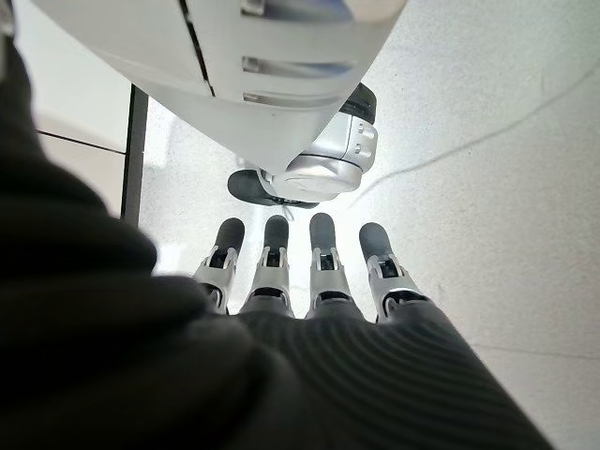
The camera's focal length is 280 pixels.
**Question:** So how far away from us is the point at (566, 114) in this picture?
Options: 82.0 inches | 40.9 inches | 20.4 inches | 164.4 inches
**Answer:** 20.4 inches

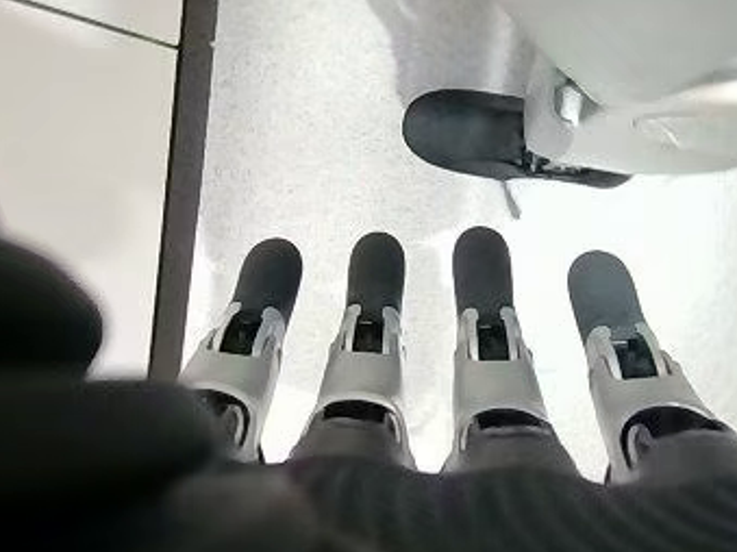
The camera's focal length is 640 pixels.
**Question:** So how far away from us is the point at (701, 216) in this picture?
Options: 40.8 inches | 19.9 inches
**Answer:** 19.9 inches

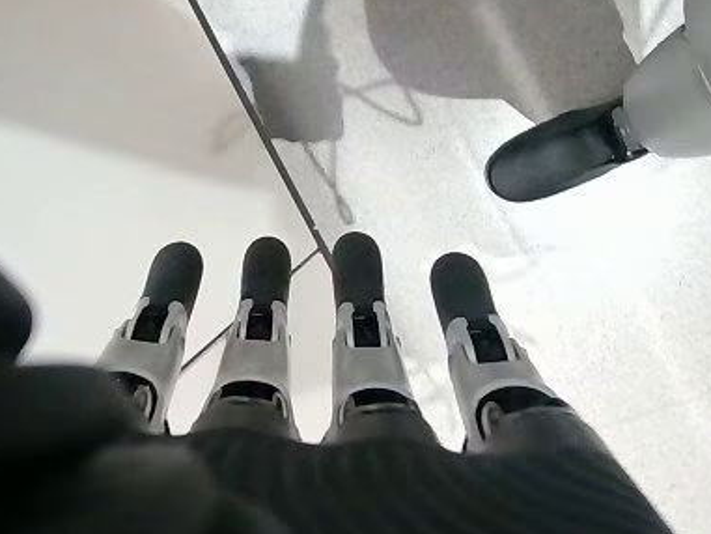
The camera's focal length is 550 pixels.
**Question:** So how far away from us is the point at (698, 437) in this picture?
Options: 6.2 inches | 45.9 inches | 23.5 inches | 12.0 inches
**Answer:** 23.5 inches

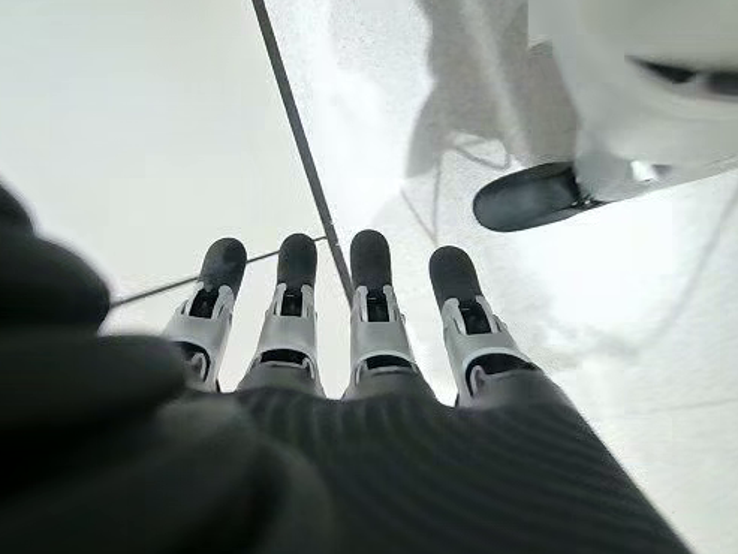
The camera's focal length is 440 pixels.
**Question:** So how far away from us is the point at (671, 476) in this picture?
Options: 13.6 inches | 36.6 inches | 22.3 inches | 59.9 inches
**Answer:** 22.3 inches

